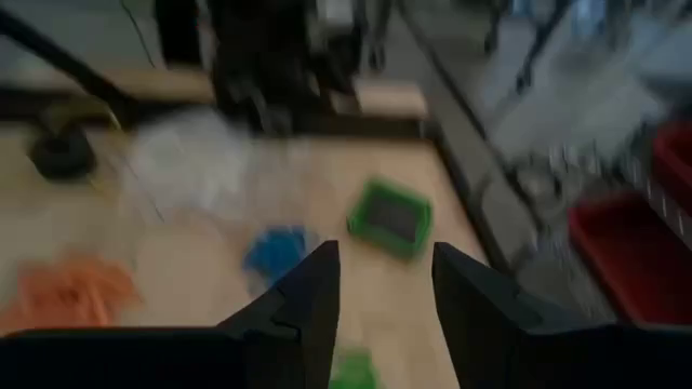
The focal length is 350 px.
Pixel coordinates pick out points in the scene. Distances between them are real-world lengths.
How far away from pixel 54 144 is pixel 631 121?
3.564m

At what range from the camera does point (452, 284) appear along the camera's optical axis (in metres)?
0.084

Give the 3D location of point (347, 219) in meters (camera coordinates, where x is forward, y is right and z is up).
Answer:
(0.518, -0.002, -0.036)

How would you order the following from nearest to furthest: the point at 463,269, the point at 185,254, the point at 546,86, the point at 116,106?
the point at 463,269 < the point at 185,254 < the point at 116,106 < the point at 546,86

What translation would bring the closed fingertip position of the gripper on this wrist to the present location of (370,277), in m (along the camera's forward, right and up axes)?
(0.356, 0.017, -0.090)

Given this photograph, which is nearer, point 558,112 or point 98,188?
point 98,188

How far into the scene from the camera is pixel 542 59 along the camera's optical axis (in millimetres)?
3239

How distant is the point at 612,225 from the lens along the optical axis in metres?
1.140

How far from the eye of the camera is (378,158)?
62.3 cm

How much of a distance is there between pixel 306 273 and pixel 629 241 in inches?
52.76

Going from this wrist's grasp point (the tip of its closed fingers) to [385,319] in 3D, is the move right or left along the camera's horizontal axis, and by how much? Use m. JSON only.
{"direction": "right", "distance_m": 0.034}

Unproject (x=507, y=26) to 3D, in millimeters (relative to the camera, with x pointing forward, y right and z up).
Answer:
(3516, 1593, 1699)

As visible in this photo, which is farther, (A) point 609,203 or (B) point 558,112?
(B) point 558,112

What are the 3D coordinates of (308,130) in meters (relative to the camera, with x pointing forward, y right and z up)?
(0.634, -0.073, 0.117)

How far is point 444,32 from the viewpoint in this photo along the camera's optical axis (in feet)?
10.577

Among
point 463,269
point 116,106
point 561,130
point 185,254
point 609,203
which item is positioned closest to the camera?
point 463,269

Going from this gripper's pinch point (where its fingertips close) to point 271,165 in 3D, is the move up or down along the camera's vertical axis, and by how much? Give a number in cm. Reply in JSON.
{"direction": "up", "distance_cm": 6.4}

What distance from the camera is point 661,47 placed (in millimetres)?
3323

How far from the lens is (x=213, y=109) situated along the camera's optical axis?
23.22 inches

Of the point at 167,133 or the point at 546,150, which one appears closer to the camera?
the point at 167,133

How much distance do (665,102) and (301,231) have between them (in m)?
3.995

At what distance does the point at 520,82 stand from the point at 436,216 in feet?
9.092

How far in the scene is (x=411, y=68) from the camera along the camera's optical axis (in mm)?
2655

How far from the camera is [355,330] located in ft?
1.365

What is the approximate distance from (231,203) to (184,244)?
84 millimetres

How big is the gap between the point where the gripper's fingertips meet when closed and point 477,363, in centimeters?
4.3

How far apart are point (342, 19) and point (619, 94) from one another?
12.010ft
